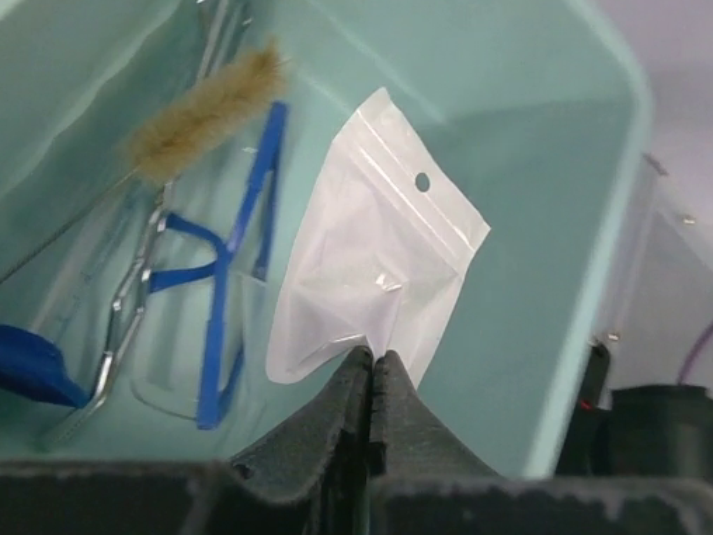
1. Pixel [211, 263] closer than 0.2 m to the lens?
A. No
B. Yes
A
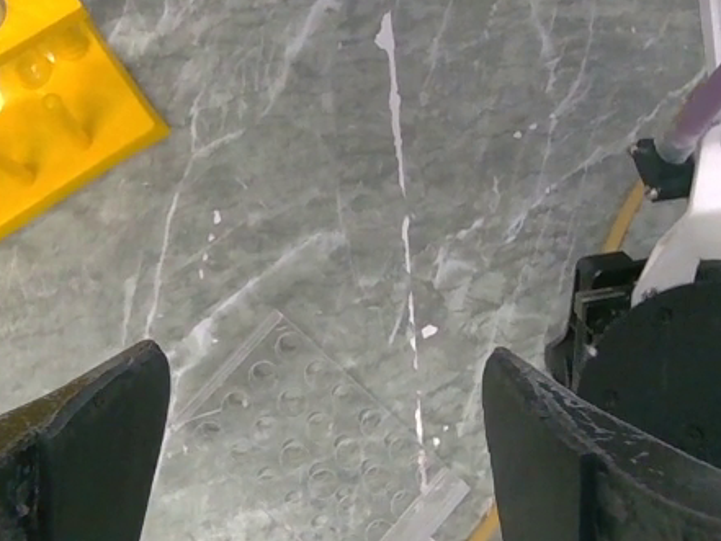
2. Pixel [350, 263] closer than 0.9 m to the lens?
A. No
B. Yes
B
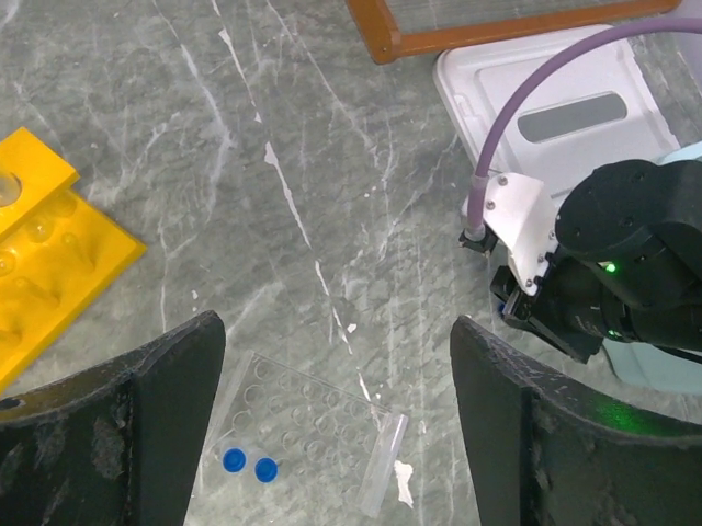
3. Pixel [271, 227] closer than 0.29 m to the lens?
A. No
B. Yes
A
